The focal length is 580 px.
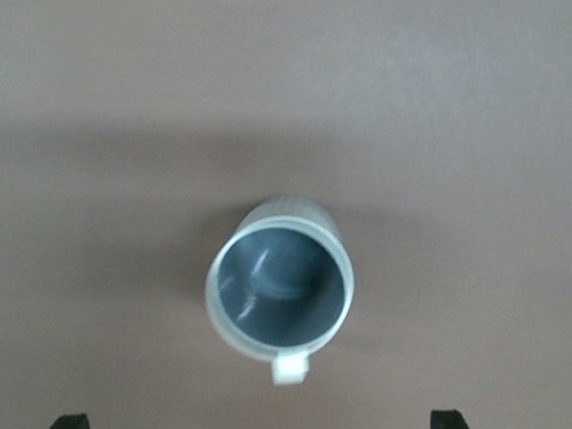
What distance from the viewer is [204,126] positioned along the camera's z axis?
0.41 meters

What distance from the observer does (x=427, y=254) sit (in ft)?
1.37

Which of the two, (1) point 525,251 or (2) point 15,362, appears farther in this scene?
(2) point 15,362

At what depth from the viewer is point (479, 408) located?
0.44 metres

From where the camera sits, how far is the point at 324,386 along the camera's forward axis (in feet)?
1.45

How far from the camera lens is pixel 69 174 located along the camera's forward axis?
419 millimetres

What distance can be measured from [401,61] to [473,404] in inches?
10.39

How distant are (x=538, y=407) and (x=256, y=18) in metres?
0.36

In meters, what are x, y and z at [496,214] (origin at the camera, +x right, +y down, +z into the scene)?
(0.152, 0.000, 0.409)

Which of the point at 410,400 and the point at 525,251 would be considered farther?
the point at 410,400

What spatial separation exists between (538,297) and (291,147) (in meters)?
0.21

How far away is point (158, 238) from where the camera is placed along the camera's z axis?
42.5 centimetres

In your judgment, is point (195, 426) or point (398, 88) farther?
point (195, 426)

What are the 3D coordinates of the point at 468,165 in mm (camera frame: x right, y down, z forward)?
(129, -35, 403)

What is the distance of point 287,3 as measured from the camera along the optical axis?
388 millimetres

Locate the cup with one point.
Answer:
(278, 287)

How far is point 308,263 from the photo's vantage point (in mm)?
415

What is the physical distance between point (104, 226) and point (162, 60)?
0.419ft
